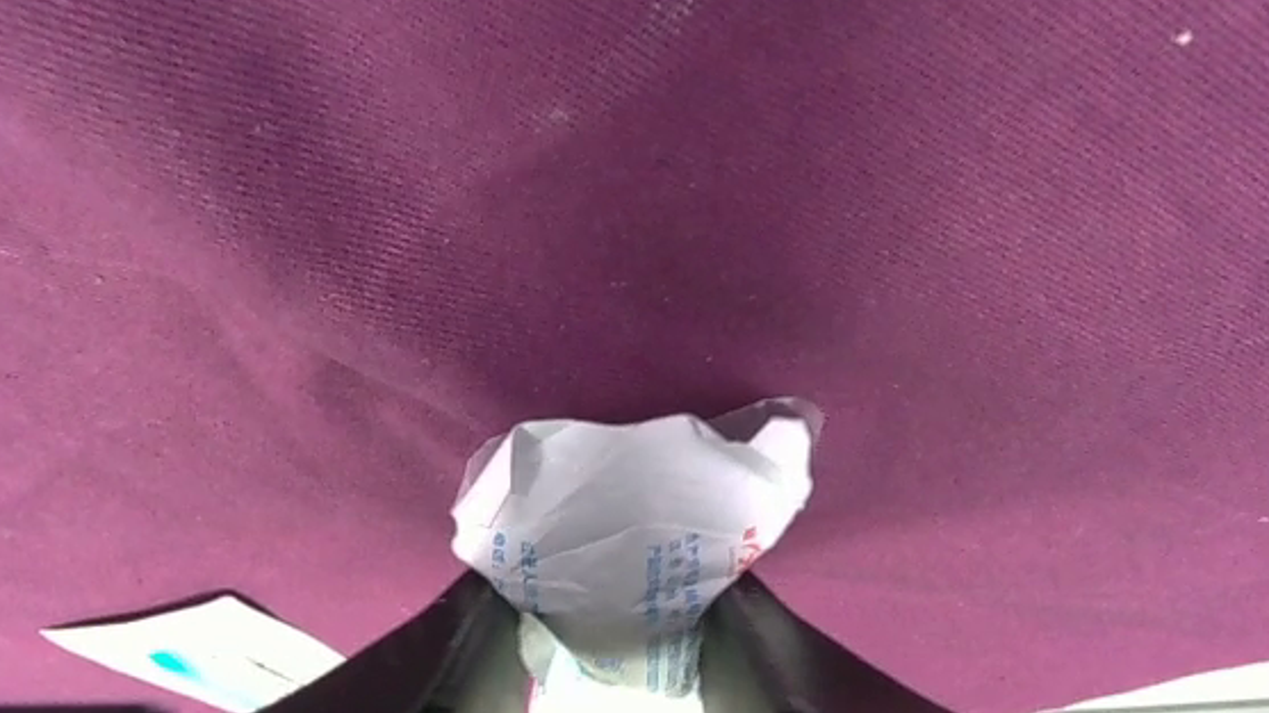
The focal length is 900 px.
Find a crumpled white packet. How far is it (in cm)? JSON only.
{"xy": [636, 509], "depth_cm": 10.6}
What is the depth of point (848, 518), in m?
0.134
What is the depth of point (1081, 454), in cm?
11.9
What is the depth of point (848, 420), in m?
0.114
